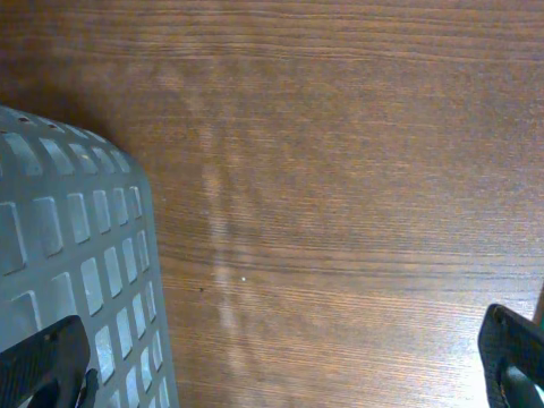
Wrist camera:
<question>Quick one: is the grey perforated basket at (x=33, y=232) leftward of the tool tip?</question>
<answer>Yes</answer>
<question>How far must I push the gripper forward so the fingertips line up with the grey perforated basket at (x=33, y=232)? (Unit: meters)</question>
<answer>0.06m ahead.</answer>
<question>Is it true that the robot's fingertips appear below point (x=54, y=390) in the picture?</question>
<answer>No.</answer>
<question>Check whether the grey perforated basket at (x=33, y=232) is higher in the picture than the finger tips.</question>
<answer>Yes.</answer>
